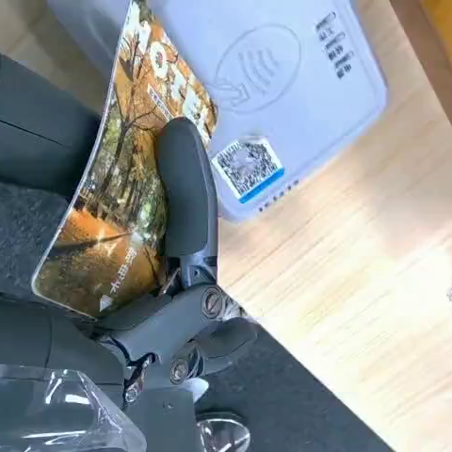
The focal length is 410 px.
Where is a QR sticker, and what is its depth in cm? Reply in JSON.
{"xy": [248, 168], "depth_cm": 16.1}
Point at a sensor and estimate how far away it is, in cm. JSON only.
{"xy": [298, 74], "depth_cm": 14.9}
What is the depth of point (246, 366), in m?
1.324
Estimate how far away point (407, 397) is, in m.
0.305
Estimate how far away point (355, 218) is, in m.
0.220
